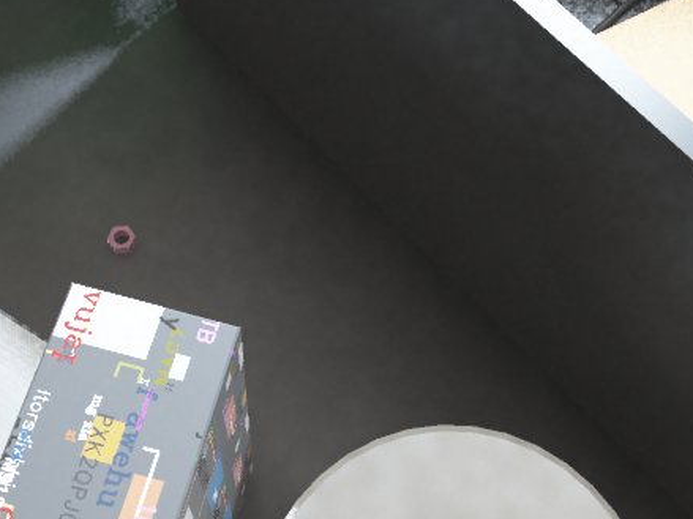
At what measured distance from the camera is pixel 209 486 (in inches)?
13.83

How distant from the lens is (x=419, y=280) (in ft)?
1.826

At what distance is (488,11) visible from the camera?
0.379 m

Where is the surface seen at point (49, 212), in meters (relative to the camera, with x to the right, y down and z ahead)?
(-0.160, -0.025, 0.559)

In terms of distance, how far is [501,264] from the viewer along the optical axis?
0.501 meters

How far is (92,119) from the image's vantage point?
0.584 meters

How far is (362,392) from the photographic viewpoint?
52.8cm

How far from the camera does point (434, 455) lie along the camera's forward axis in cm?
48.6

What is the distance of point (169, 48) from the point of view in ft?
1.992

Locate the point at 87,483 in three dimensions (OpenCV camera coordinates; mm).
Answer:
(-76, 66, 300)

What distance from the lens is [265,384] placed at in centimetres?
52.6
